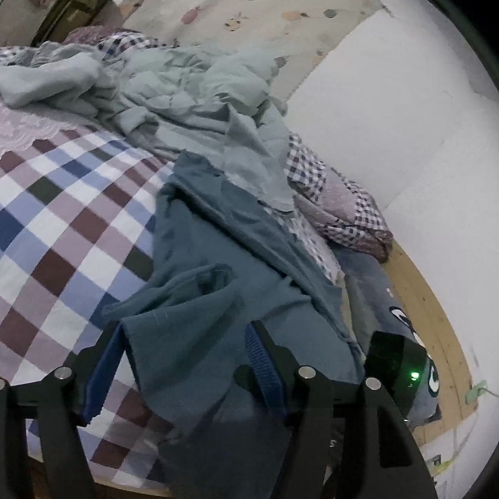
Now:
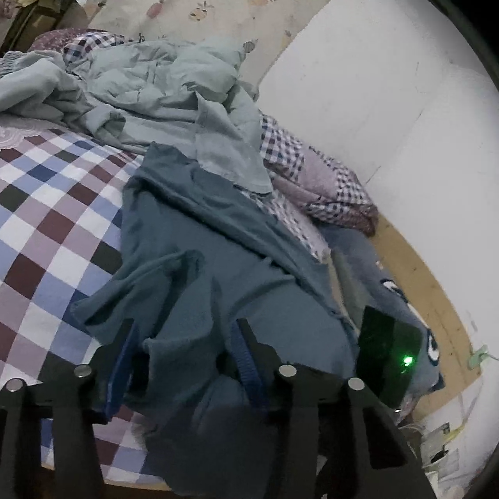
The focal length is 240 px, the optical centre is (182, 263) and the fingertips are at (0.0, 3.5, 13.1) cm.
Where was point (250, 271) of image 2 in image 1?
[272, 289]
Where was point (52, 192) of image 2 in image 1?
[86, 190]
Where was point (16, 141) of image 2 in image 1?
[51, 133]
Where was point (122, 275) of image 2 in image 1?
[158, 282]
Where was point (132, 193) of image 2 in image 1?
[165, 200]
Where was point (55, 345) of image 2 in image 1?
[78, 346]
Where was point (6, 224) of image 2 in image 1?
[37, 216]
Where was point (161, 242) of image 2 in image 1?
[193, 253]
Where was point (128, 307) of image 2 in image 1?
[162, 316]
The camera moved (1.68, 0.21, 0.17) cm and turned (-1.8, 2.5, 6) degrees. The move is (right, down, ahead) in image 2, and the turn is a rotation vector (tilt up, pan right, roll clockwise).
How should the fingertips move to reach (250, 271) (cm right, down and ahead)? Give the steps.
In image 1: (272, 289)
Lens distortion: too large to triangulate
Depth ~ 26.0 cm
Right of the camera = (x - centre x) * depth / focal length = (250 - 182) * 26.0 / 240 = 7.4 cm
Down from the camera = (y - centre y) * depth / focal length = (271 - 263) * 26.0 / 240 = 0.9 cm
Offset = (right, down, depth) - fingertips = (7.4, 0.9, 26.0) - (0.0, 3.5, 13.1) = (7.4, -2.6, 12.9) cm
If I closed now, would that point be between the fingertips? no
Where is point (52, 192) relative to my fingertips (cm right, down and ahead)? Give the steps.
In image 1: (86, 190)
Lens distortion: too large to triangulate
Depth ~ 18.0 cm
Right of the camera ~ -11.3 cm
Down from the camera ~ -6.2 cm
Offset = (right, down, depth) - fingertips = (-11.3, -6.2, 18.0) - (0.0, 3.5, 13.1) = (-11.3, -9.7, 4.9) cm
If I closed now, would that point be between the fingertips? no
